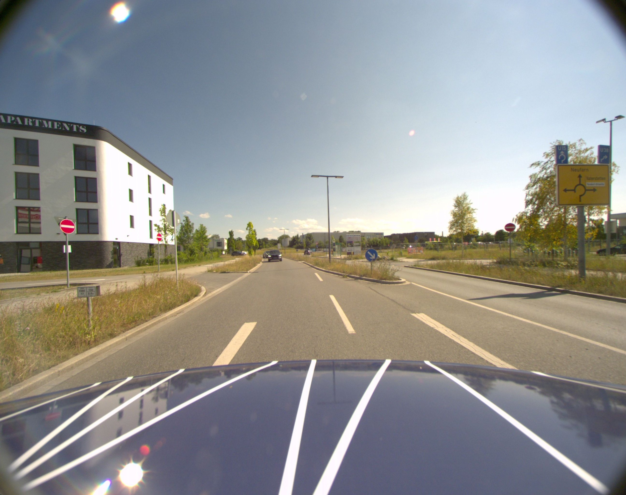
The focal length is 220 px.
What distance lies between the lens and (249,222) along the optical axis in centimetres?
3403

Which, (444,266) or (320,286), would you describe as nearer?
(320,286)

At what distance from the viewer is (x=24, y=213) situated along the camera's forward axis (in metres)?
20.6

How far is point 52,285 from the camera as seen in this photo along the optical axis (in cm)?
1160

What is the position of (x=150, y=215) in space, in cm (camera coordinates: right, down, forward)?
(-2323, -489, 3116)

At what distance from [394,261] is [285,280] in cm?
1527

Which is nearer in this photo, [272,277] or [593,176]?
[593,176]

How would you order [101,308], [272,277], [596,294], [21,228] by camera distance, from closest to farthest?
[101,308], [596,294], [272,277], [21,228]

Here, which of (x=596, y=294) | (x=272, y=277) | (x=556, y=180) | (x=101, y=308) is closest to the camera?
(x=101, y=308)

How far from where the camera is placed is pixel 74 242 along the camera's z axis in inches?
851

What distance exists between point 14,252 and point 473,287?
116ft

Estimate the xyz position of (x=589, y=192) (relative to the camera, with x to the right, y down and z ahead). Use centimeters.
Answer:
(930, -195, 741)

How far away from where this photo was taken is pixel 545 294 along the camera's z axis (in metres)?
7.07

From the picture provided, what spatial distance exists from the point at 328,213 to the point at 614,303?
13.8 meters

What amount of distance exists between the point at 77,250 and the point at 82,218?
10.8ft

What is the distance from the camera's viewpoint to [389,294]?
7.34 meters

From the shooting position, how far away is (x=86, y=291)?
8921 mm

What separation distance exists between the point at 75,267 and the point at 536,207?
38764mm

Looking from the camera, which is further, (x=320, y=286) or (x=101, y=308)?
(x=320, y=286)

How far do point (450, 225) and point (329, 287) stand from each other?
20637 mm

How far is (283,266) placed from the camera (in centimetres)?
2045

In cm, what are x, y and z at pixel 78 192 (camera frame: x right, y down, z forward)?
(-2343, -564, 2184)

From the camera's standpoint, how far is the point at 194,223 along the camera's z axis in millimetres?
32434
